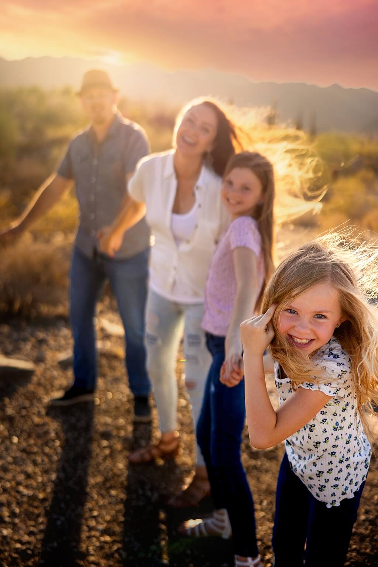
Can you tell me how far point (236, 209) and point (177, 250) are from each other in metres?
0.48

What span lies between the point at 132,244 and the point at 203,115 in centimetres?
98

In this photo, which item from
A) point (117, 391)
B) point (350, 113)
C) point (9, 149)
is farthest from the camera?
point (350, 113)

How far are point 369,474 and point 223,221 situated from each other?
155 cm

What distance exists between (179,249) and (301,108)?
29.8ft

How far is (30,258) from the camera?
5.57 m

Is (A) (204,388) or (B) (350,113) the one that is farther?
(B) (350,113)

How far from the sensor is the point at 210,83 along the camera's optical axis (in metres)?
72.4

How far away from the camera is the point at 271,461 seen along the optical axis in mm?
2816

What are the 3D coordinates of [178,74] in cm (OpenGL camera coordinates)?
(-146, 2901, -7194)

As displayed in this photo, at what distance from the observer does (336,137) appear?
24.7 meters

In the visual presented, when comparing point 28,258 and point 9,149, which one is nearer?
point 28,258

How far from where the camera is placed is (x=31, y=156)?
14180 mm

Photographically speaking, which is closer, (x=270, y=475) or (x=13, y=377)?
(x=270, y=475)

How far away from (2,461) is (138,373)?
2.94 feet

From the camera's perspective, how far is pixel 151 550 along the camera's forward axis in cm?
216

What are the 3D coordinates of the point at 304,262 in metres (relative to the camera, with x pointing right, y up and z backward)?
(0.31, 0.06, -1.40)

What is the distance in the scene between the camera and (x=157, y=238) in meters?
2.52

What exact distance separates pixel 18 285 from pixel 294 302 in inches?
166

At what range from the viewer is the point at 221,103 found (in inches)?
94.0

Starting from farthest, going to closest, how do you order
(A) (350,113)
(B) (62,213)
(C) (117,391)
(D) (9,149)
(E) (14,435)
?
(A) (350,113)
(D) (9,149)
(B) (62,213)
(C) (117,391)
(E) (14,435)

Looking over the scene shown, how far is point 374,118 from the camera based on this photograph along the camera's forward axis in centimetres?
571

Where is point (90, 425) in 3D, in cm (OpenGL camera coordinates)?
(-59, -84, -309)
